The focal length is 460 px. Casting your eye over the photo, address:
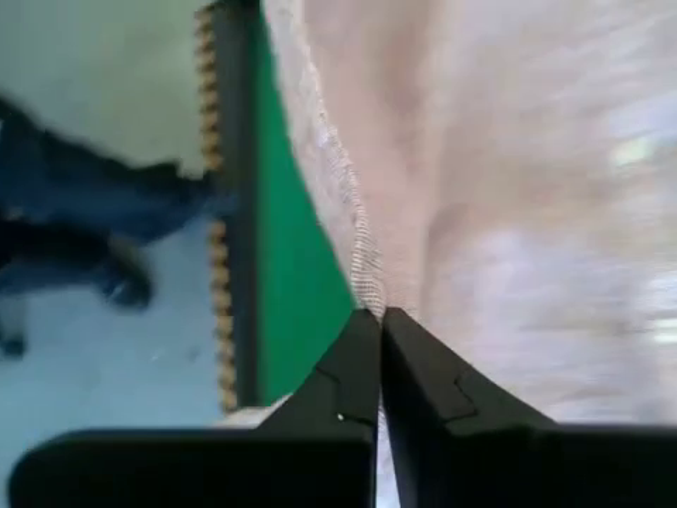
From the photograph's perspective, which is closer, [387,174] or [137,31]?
[387,174]

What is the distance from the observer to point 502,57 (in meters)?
0.293

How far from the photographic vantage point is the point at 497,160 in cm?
29.1

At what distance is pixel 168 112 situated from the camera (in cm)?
129.6

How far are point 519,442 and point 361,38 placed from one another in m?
0.316

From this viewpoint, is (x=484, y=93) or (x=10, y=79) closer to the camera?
(x=484, y=93)

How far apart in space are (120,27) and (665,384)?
1.602m

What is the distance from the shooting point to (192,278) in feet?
4.090

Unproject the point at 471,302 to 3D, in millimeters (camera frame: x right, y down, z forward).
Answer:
(80, 29, 275)

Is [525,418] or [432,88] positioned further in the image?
[432,88]

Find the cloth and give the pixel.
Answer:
[395,240]

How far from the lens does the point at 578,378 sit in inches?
10.13

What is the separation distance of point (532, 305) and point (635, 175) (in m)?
0.099

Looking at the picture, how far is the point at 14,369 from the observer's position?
136.9 cm

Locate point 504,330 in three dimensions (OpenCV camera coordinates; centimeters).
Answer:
(9.8, 4.5, 26.9)

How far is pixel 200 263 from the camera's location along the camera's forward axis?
4.087ft

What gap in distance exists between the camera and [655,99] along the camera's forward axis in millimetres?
269

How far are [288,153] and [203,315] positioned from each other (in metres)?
0.987
